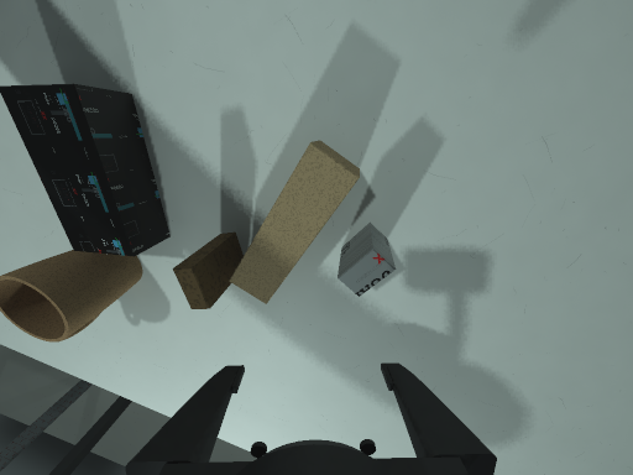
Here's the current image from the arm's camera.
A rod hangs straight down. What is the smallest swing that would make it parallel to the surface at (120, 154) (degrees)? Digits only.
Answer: 0
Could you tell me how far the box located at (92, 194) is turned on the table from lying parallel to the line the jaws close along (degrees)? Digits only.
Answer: 90
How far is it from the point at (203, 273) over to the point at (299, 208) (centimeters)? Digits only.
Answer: 9.4
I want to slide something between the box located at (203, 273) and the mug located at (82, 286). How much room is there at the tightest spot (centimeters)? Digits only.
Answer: 11.0
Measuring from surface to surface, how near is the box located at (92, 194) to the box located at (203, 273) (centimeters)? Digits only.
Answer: 5.9
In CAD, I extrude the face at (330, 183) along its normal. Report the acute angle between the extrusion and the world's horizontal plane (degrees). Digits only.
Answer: 90
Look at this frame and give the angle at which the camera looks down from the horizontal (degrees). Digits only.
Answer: 64
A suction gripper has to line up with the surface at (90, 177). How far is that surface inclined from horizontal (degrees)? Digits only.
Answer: 0
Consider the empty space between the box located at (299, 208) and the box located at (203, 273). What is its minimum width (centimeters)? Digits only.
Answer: 0.6
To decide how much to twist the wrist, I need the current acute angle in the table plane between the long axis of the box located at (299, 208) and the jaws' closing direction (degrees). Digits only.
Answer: 57
